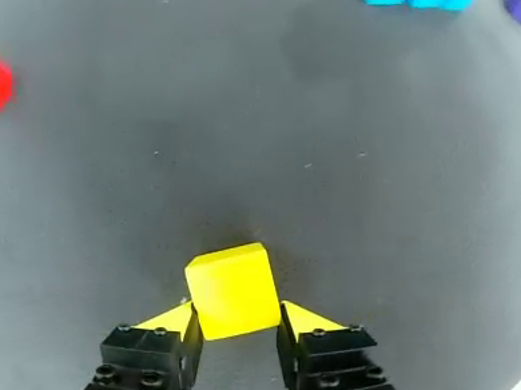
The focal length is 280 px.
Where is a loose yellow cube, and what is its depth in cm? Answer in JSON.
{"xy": [229, 290], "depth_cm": 9.6}
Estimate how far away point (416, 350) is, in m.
0.115
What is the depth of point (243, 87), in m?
0.133
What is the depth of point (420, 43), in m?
0.133
